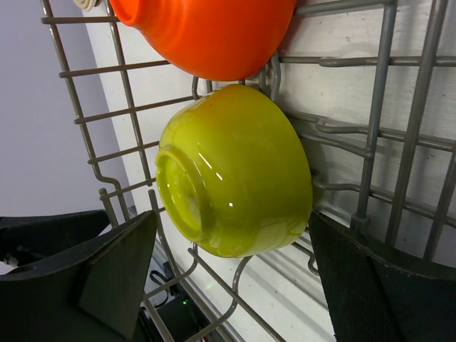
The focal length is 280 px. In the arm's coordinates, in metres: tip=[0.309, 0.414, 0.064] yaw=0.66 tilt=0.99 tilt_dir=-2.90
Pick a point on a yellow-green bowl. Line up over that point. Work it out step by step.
Yellow-green bowl: at (235, 183)
Where the gripper would land: (231, 209)
Offset right in the image: about 0.004 m
Offset up in the image: about 0.018 m
Image right, in the arm's axes = (cos(yaw), sin(yaw)) = (cos(0.66), sin(0.66)) = (0.790, 0.613)
Image up, in the arm's axes = (-sin(yaw), cos(yaw)) = (-0.613, 0.790)
Move = offset right * image right + offset up * image up = 0.004 * (0.790, 0.613) + 0.018 * (-0.613, 0.790) = (-0.008, 0.017) m
Goal = tip + move = (0.309, 0.414) + (-0.008, 0.017) = (0.301, 0.431) m
Length of the move = sqrt((-0.008)^2 + 0.017^2) = 0.019 m
Lined up before moving (within 0.02 m)? 0.019 < 0.02, so yes
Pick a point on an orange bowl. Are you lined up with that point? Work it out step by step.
Orange bowl: at (217, 39)
Where the gripper would land: (231, 209)
Offset right in the image: about -0.020 m
Offset up in the image: about 0.080 m
Image right, in the arm's axes = (cos(yaw), sin(yaw)) = (cos(0.66), sin(0.66)) = (0.790, 0.613)
Image up, in the arm's axes = (-sin(yaw), cos(yaw)) = (-0.613, 0.790)
Move = offset right * image right + offset up * image up = -0.020 * (0.790, 0.613) + 0.080 * (-0.613, 0.790) = (-0.065, 0.051) m
Goal = tip + move = (0.309, 0.414) + (-0.065, 0.051) = (0.244, 0.465) m
Length of the move = sqrt((-0.065)^2 + 0.051^2) = 0.083 m
Lined up (within 0.02 m)? 0.083 >= 0.02, so no
